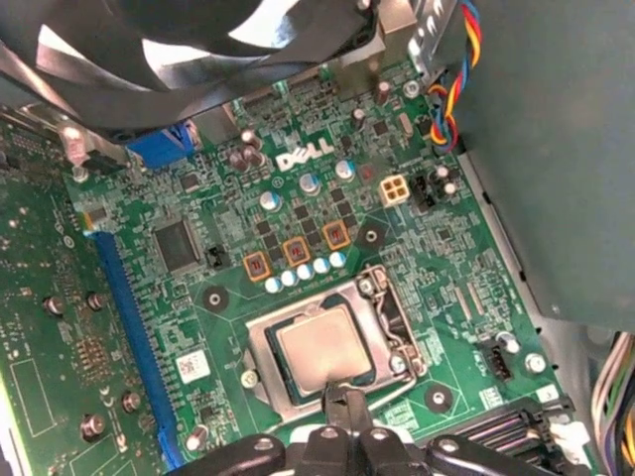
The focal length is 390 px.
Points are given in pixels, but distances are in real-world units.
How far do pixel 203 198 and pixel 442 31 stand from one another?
0.419ft

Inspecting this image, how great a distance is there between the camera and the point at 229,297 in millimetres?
178

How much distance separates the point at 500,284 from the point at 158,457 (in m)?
0.161

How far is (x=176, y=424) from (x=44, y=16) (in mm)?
156

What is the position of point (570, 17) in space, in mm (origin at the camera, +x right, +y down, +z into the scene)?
(66, -59, 101)

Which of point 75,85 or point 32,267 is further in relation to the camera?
point 32,267

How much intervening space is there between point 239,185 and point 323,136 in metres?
0.046

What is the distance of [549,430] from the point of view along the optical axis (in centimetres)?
15.4

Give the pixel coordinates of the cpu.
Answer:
(322,347)

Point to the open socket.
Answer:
(389, 315)

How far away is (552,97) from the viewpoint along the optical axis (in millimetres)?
119

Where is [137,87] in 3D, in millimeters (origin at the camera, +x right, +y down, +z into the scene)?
(-55, -48, 119)

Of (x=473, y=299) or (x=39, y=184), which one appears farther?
(x=473, y=299)

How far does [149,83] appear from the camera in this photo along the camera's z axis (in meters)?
0.119

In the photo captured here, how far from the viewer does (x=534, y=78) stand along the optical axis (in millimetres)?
123

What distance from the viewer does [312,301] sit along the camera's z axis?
0.171m

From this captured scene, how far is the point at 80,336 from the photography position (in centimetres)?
13.9

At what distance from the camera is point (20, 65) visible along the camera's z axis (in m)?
0.091

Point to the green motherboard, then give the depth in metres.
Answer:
[180,328], 0.177 metres
